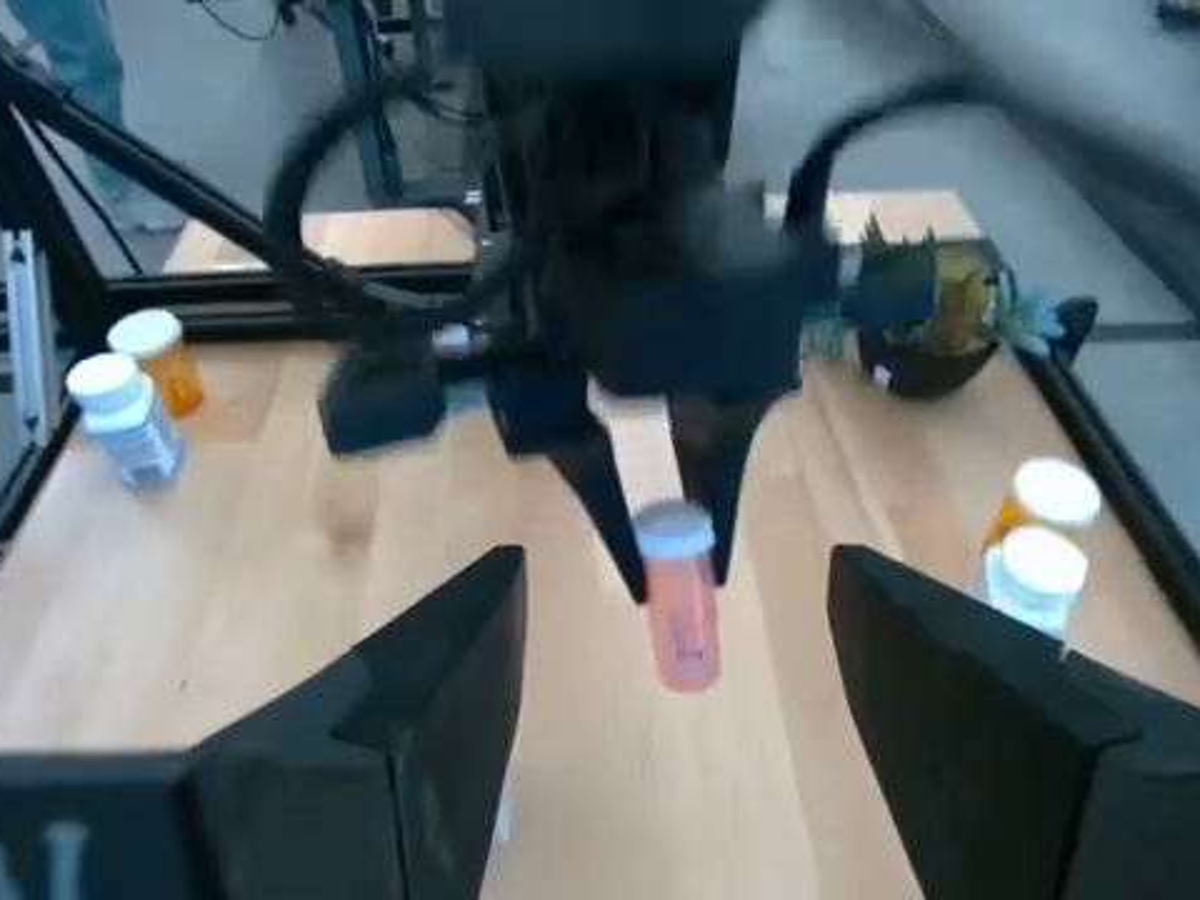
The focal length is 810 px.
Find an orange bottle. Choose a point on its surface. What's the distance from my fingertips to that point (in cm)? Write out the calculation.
Where the fingertips would meet: pixel (681, 586), depth ≈ 10.9 cm
Orange bottle: pixel (671, 523), depth ≈ 25.8 cm
Forward = object depth − fingertip depth = 25.8 − 10.9 = 14.9 cm
Right of the fingertips ≈ 1.1 cm
Down from the fingertips ≈ 0.6 cm
Straight-line distance = √(forward² + right² + down²) = √(14.9² + 1.1² + 0.6²) = 15.0 cm
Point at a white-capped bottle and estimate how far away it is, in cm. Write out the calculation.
Position in the image: (128, 421)
Opposite edges: (93, 358), (161, 483)
Size in pixels = √((161 − 93)² + (483 − 358)²) = 142 px
Physical size ≈ 9.1 cm
Depth = focal length × physical size ÷ size in pixels = 810 × 9.1 ÷ 142 = 51.9 cm
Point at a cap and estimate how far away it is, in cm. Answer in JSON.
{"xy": [1056, 491], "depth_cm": 45.1}
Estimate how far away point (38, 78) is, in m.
0.505
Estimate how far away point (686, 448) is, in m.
0.267
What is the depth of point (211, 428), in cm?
58.7
